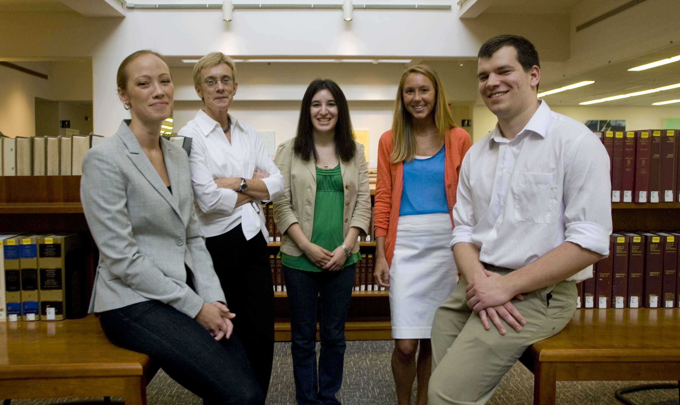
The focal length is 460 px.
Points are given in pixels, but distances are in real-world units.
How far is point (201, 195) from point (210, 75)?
529 mm

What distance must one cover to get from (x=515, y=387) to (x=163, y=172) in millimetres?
2302

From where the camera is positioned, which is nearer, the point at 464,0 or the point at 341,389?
the point at 341,389

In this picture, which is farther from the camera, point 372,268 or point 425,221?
point 372,268

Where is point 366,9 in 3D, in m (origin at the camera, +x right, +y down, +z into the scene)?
(0.36, -2.58, 6.20)

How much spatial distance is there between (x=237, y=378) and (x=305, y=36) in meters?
5.48

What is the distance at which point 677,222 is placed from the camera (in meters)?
2.46

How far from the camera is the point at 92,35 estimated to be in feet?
20.3

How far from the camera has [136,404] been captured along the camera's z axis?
1.46m

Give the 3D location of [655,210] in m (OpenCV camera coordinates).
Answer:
(1.67, 0.04, 2.45)

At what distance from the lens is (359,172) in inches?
92.6

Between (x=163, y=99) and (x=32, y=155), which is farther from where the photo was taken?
(x=32, y=155)

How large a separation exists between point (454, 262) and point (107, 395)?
1461 mm

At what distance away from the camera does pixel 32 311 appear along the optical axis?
76.5 inches

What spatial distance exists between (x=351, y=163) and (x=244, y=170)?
54 cm

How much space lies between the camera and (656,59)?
7004mm

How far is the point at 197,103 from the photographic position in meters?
8.65

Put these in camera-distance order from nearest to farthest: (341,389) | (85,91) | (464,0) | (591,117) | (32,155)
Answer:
(32,155)
(341,389)
(464,0)
(85,91)
(591,117)

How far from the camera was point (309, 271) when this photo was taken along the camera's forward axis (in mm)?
2211

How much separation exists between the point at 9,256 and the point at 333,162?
145 cm

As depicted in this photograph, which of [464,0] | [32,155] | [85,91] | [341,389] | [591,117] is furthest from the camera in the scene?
[591,117]

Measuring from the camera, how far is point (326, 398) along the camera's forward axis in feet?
7.44

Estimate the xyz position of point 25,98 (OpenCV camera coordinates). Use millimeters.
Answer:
(-6883, -2278, 10156)
